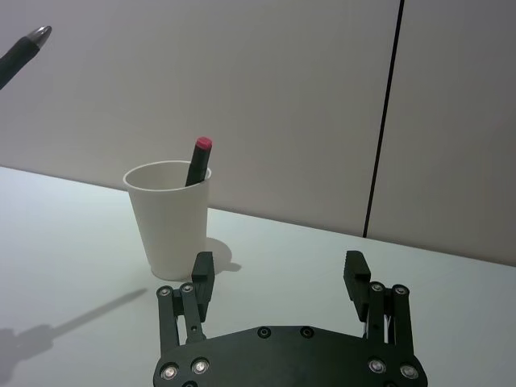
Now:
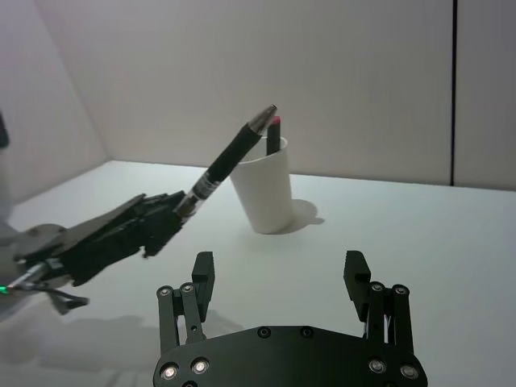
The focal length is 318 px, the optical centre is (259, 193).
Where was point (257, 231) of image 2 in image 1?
[157, 274]
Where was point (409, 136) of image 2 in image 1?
[332, 183]
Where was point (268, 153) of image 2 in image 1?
[188, 183]
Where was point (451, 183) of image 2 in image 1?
[364, 234]
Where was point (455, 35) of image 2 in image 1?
[388, 95]
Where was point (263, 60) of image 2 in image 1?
[187, 73]
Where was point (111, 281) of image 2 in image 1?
out of view
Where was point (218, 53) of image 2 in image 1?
[132, 51]
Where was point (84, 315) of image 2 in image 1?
out of view
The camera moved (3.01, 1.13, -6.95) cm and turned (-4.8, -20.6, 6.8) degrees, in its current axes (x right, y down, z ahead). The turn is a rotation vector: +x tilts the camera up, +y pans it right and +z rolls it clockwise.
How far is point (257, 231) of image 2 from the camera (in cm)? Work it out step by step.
Match in image 1: (157, 274)
Lens distortion: small
With the camera's turn undone = (157, 274) rotated by (4.8, 20.6, -6.8) degrees = (283, 247)
Parallax in x = 283 - 257 = 26 px
Pixels from centre = 283 - 259 = 24 px
Depth = (focal length × move right - pixels from centre × move ahead) / parallax = (318 × 3.01 - 24 × (-6.95)) / 26 = (957.18 - (-166.8)) / 26 = 1123.98 / 26 = 43.2 cm
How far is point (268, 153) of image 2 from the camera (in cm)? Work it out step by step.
Match in image 1: (188, 183)
Lens distortion: small
With the camera's turn undone = (188, 183) rotated by (4.8, 20.6, -6.8) degrees = (301, 158)
Parallax in x = 301 - 268 = 33 px
Pixels from centre = 301 - 259 = 42 px
Depth = (focal length × move right - pixels from centre × move ahead) / parallax = (318 × 3.01 - 42 × (-6.95)) / 33 = (957.18 - (-291.9)) / 33 = 1249.08 / 33 = 37.9 cm
